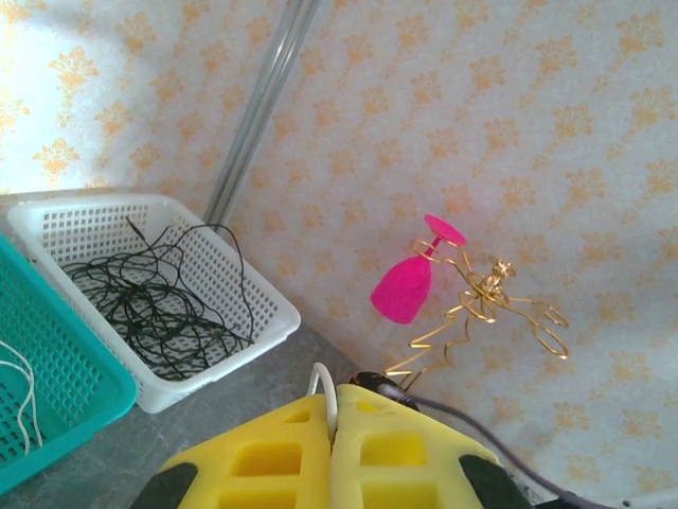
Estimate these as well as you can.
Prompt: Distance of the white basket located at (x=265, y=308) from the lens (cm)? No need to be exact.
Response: approximately 65 centimetres

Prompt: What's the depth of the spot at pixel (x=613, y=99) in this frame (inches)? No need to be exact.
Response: approximately 22 inches

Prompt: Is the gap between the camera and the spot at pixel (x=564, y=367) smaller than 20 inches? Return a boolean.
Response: false

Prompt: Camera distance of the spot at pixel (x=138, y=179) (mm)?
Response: approximately 708 millimetres

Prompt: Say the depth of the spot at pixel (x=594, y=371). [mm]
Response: approximately 649 millimetres

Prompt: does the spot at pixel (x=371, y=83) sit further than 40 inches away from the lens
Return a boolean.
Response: false

